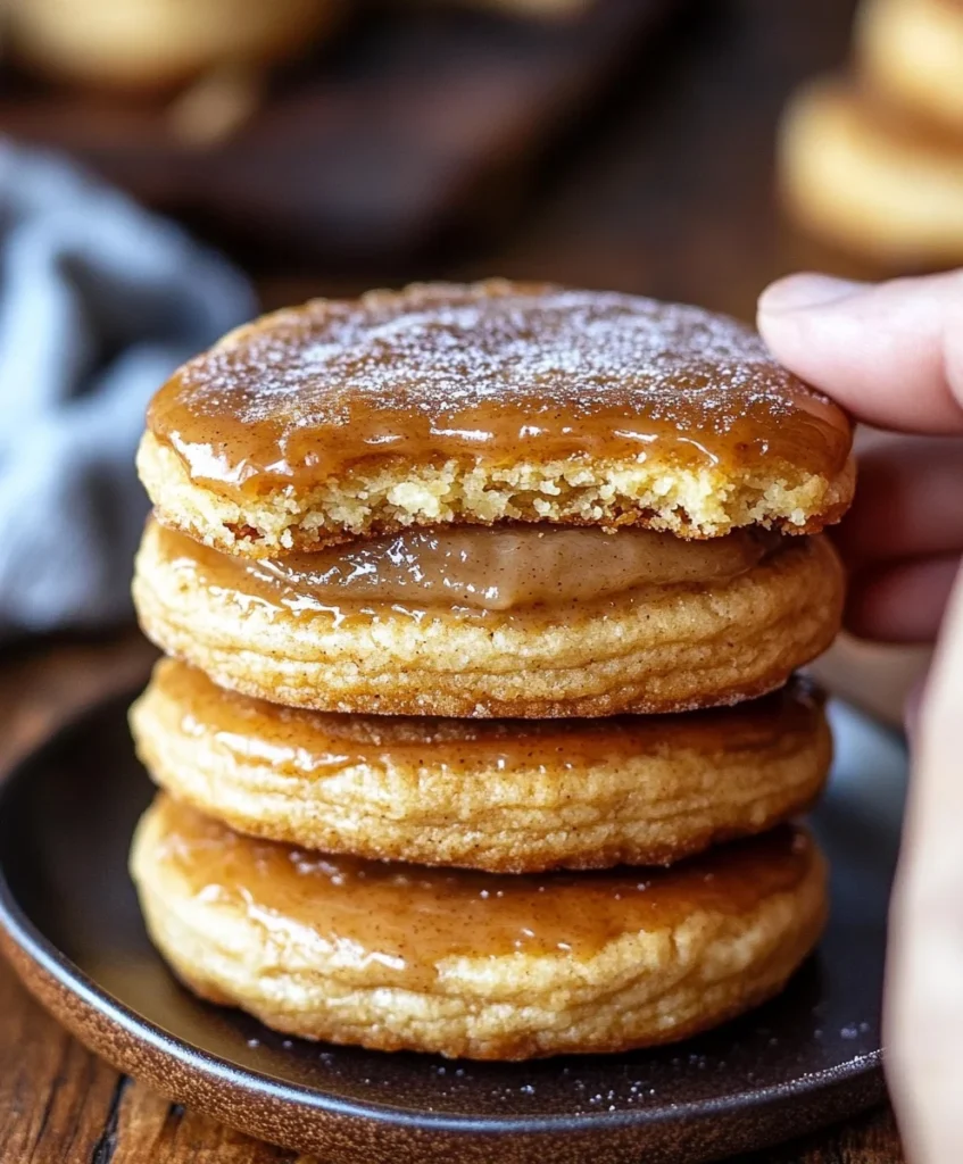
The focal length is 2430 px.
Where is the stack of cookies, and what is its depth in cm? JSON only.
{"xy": [487, 671], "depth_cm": 25.2}
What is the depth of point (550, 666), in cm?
25.2
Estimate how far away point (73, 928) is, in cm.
28.3
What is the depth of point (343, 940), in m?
0.259
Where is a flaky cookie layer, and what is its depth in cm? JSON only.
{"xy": [487, 502], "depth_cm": 24.9}
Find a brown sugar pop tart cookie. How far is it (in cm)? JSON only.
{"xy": [490, 509], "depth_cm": 25.0}
